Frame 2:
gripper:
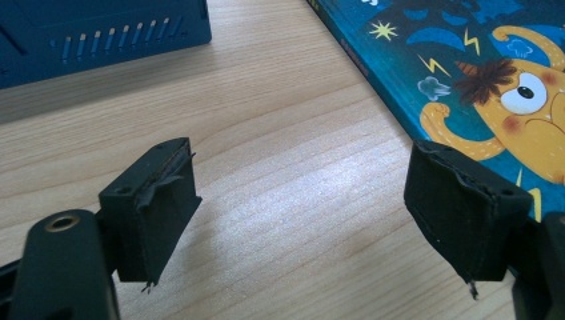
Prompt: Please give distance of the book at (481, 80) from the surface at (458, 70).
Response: About 1.4cm, straight-line.

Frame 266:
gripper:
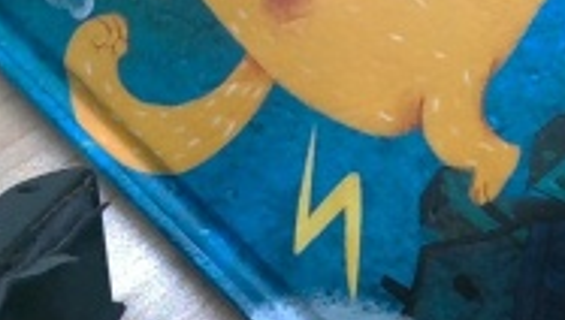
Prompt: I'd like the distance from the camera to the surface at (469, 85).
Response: 10.4cm or so.

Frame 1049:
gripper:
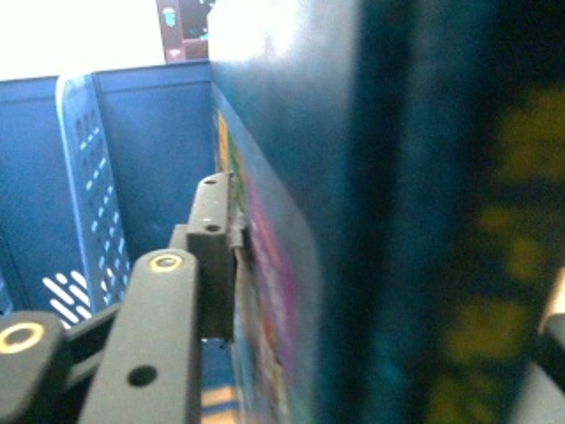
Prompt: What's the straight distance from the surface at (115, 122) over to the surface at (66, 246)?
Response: Roughly 9.7cm in a straight line.

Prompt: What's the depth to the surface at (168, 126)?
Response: Around 24.4cm.

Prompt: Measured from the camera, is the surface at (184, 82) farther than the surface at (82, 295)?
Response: Nope.

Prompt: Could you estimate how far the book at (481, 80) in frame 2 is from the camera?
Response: The depth is 15.8cm.

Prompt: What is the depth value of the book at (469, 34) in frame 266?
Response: That's 10.5cm.

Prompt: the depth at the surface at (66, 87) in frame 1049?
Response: 16.5cm.

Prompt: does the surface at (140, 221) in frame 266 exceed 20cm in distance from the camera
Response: Nope.

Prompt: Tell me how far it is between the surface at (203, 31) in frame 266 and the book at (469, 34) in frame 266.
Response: Best guess: 4.5cm.

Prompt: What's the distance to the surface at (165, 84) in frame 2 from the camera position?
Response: I'd estimate 15.0cm.

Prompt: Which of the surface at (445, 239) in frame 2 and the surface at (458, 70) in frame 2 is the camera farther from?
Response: The surface at (458, 70) in frame 2 is further.

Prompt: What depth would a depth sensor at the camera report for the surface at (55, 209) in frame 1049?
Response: About 24.6cm.

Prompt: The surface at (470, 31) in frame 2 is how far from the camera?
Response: 17.7cm.

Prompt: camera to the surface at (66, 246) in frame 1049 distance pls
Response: 25.8cm, roughly.

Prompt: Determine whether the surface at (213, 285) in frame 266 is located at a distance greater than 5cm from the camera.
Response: Yep.

